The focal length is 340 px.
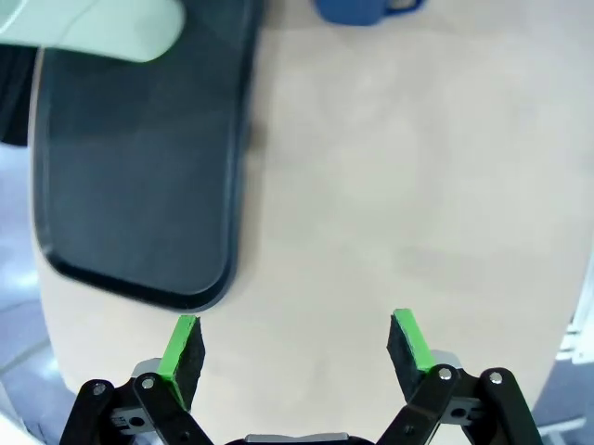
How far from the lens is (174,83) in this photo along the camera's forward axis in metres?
0.253

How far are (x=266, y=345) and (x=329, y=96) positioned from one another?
21.4cm

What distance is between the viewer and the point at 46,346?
1437 mm

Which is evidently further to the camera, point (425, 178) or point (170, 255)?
point (170, 255)

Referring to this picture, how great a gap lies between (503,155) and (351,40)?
14.4 cm

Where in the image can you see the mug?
(367, 10)

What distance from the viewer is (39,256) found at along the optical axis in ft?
1.098

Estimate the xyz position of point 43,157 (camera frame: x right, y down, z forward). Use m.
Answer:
(-0.287, -0.081, 0.298)

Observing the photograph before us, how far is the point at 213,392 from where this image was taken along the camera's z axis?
0.314 meters

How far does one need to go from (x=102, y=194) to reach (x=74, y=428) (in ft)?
0.896

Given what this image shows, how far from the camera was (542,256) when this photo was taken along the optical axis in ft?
0.733

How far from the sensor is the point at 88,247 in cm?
30.6

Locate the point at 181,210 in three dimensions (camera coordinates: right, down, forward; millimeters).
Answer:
(-97, -15, 274)

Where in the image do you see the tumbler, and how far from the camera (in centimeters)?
[94,28], 16.1 centimeters

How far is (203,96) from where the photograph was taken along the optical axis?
25.0 centimetres

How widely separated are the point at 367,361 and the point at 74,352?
368 mm

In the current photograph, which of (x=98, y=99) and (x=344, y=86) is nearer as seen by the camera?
(x=344, y=86)

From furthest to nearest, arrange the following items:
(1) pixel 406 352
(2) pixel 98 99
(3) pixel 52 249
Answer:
(3) pixel 52 249 → (2) pixel 98 99 → (1) pixel 406 352

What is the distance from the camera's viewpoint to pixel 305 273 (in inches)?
10.48
